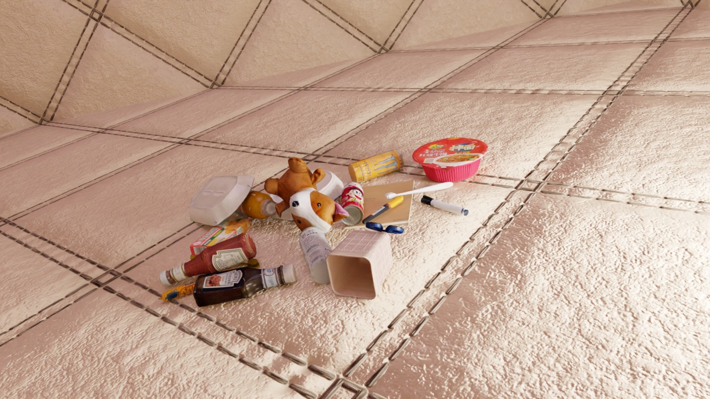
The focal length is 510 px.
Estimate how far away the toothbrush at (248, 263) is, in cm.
112.0
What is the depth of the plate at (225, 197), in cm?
130.8
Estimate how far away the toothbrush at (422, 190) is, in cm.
123.0
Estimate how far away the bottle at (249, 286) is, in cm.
100.0
